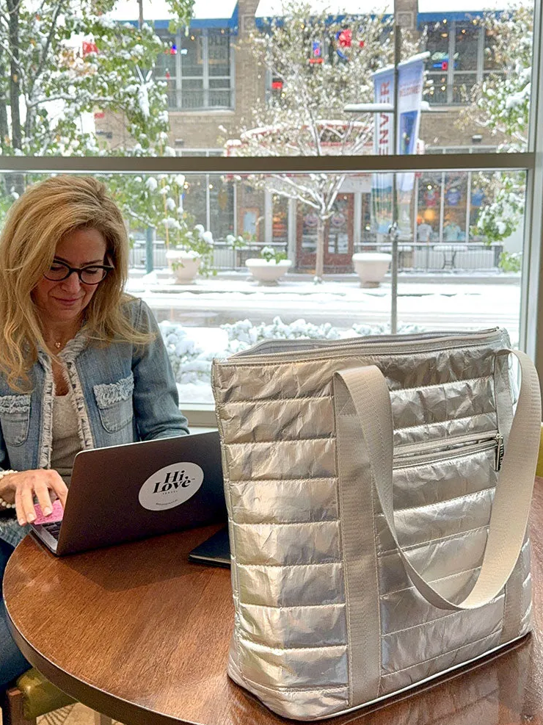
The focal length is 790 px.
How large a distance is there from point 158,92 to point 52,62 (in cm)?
42

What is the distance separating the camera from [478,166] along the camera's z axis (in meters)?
2.76

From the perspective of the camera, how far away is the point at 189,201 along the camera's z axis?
2967mm

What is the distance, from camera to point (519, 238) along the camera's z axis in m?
2.89

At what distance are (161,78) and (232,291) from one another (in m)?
0.83

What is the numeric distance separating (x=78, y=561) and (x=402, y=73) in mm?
2262

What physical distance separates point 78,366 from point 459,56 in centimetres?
191

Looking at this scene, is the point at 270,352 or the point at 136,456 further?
the point at 136,456

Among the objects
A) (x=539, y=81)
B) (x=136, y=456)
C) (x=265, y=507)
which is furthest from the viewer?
(x=539, y=81)

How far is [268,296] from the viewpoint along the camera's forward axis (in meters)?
3.02

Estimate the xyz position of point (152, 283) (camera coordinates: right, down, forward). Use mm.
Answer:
(-464, -305, 3056)

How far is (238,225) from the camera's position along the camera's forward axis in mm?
2973

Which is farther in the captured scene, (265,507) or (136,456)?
(136,456)

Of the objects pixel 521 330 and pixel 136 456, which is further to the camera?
pixel 521 330

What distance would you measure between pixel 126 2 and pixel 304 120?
782mm

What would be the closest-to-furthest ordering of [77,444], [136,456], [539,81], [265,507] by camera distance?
[265,507], [136,456], [77,444], [539,81]

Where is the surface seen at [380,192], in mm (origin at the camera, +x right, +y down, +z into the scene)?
(400, -626, 2893)

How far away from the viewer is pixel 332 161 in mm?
2783

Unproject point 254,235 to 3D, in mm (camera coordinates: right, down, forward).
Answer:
(-63, -481, 2983)

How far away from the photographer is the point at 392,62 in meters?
2.82

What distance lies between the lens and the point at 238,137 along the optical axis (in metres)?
2.91

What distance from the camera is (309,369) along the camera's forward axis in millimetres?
737

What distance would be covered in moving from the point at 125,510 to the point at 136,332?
705mm
